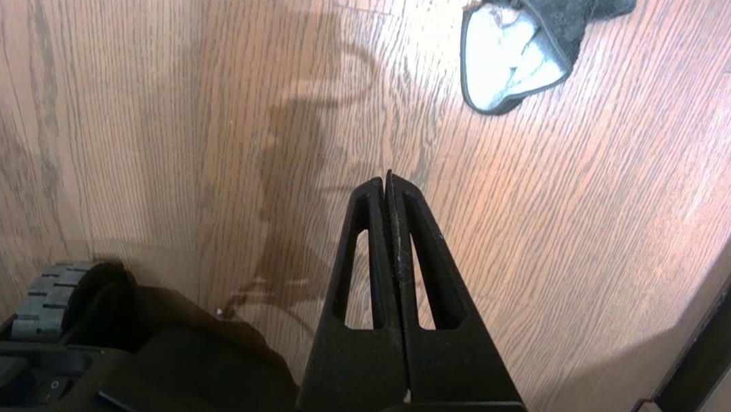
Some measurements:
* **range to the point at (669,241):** 496 mm
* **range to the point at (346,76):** 427 mm
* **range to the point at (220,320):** 552 mm
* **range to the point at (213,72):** 427 mm
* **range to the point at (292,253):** 509 mm
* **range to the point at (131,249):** 512 mm
